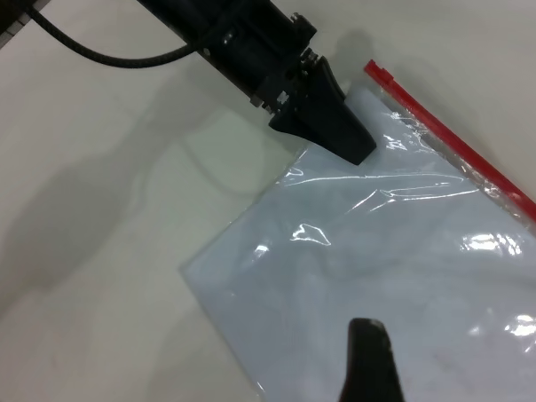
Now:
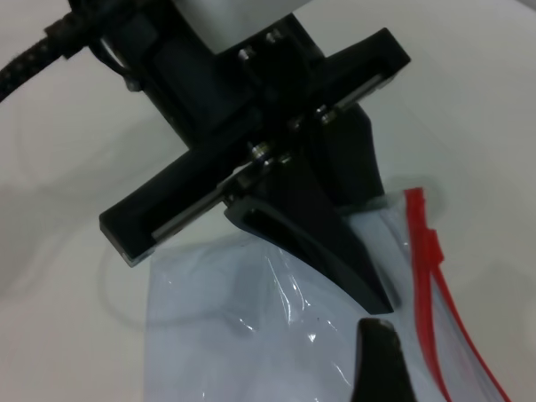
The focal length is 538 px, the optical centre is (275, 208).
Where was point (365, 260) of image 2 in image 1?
moved
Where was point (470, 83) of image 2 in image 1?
[501, 26]
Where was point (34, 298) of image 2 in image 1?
[167, 270]
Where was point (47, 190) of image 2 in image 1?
[154, 183]
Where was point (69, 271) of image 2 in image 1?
[191, 243]
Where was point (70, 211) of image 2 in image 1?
[179, 196]
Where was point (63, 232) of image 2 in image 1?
[178, 213]
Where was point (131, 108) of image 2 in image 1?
[209, 104]
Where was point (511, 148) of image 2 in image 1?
out of view
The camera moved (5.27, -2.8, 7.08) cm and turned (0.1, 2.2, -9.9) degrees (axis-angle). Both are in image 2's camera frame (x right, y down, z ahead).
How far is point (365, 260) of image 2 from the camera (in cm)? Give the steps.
Same point in image 1: it moved, so can't triangulate
Depth ≈ 20.9 cm
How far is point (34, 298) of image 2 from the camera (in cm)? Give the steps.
Same point in image 1: (167, 270)
Lens distortion: small
With the camera's turn undone = (167, 270) rotated by (-0.1, -2.2, 9.9) degrees = (136, 250)
Parallax in x = 136 − 34 = 102 px
Pixels from centre = 136 − 275 = -139 px
Depth = (focal length × move right − pixels from centre × move ahead) ÷ parallax = (538 × 5.27 − (-139) × 7.08) ÷ 102 = (2835.26 − (-984.12)) ÷ 102 = 3819.38 ÷ 102 = 37.4 cm
